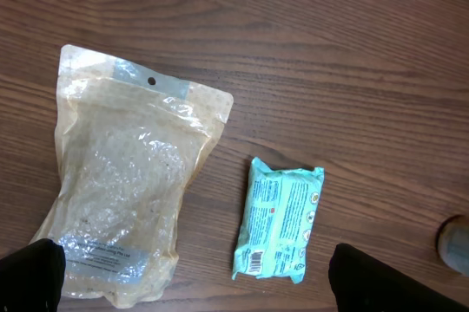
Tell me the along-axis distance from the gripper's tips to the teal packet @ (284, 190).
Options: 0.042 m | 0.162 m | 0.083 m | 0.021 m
0.162 m
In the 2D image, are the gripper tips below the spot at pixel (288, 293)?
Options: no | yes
no
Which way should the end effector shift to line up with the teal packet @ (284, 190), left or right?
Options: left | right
right
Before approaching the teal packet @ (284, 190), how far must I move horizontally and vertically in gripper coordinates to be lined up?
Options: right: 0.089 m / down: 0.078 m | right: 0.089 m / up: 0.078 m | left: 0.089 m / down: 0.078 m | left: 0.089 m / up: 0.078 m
right: 0.089 m / down: 0.078 m
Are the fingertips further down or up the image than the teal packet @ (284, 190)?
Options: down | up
down
